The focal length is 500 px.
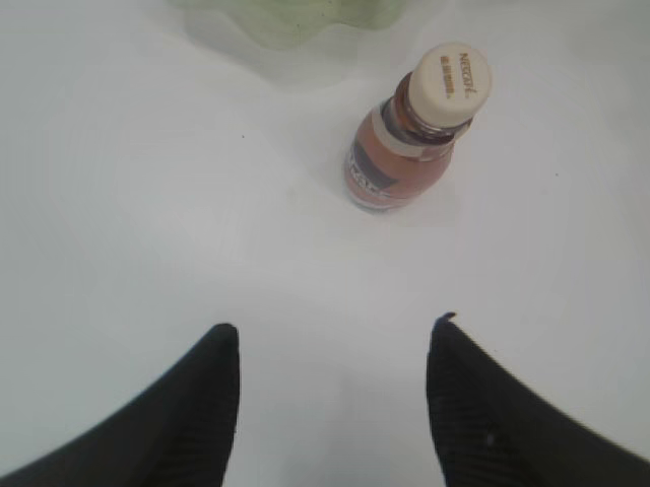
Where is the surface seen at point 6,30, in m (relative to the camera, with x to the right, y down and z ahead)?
(-0.229, -0.141, 0.361)

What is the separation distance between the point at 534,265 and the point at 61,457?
355mm

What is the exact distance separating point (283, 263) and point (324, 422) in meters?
0.11

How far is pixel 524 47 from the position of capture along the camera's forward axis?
1.281 feet

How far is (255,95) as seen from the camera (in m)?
0.37

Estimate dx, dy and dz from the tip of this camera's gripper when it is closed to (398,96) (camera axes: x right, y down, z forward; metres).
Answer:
(0.032, -0.093, 0.115)

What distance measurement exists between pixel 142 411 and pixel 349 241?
0.28 metres

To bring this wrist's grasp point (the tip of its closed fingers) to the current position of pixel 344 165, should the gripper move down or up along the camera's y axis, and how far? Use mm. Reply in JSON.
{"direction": "up", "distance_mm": 74}

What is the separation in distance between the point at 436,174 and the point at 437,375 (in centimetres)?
18.4

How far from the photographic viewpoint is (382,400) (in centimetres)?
34.8

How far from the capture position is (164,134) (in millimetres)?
360

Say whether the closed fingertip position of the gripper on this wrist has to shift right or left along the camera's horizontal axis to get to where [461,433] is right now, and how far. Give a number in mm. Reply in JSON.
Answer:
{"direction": "right", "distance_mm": 23}

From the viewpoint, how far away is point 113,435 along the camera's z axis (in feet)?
0.24

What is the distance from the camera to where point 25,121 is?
13.93 inches

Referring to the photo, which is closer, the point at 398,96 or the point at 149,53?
the point at 398,96

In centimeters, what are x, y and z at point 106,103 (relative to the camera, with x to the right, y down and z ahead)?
(-15.7, -8.8, 36.0)

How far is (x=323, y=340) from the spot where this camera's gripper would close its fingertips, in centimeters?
23.5

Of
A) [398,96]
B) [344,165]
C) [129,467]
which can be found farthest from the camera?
[344,165]

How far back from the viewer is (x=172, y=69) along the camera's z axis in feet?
1.20

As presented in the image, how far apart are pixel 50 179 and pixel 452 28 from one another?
31.5 cm

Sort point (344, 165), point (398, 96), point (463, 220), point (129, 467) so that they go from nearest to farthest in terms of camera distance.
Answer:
1. point (129, 467)
2. point (398, 96)
3. point (344, 165)
4. point (463, 220)

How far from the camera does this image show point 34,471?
0.06 m

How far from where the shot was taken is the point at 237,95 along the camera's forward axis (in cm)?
36.8

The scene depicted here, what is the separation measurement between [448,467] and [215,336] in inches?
2.21

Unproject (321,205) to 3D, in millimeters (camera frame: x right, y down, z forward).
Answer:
(-3, -16, 362)

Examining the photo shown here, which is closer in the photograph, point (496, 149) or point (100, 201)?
point (100, 201)

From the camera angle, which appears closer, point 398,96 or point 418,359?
point 398,96
